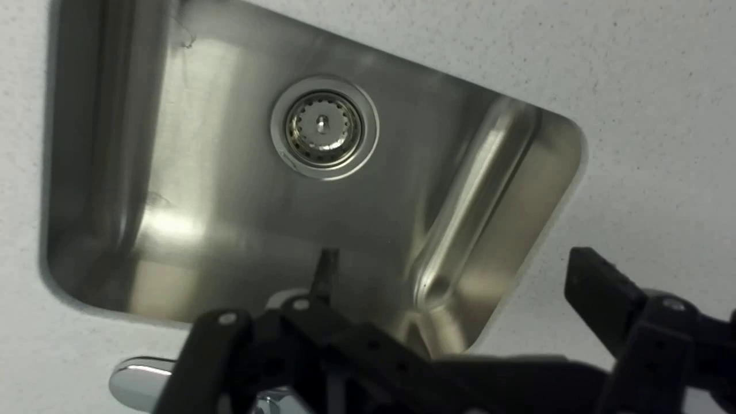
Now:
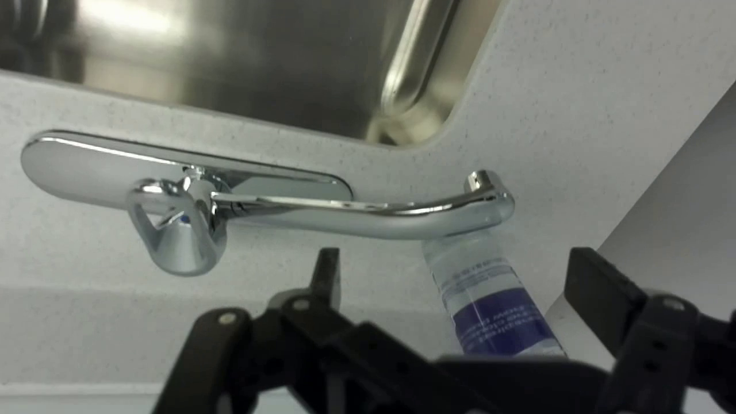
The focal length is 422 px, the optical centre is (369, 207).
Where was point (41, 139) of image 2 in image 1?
[129, 366]
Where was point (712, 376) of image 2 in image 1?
on the gripper
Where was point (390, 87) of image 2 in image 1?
[421, 284]
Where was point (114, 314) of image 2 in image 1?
out of view
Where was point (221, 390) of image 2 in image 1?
on the gripper
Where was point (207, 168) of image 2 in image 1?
hidden
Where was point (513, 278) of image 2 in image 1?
out of view
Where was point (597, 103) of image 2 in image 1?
hidden
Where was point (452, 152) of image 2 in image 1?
hidden
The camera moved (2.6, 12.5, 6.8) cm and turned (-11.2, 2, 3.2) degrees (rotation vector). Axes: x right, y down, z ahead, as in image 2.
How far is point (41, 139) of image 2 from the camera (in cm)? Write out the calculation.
Same point in image 1: (129, 366)
Lens distortion: small
Without the rotation = (129, 366) rotated by (11.2, -2, -3.2) degrees = (130, 292)
Parallax in y = 292 - 139 = 153 px
Pixels from centre = 292 - 207 = 85 px
Depth = (focal length * move down - pixels from centre * move ahead) / parallax = (422 * 12.5 - 85 * 6.8) / 153 = (5275 - 578) / 153 = 4697 / 153 = 30.7 cm
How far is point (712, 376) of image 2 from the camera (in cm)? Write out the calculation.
Same point in image 1: it moves with the camera, so can't triangulate
Estimated depth ~ 11.3 cm
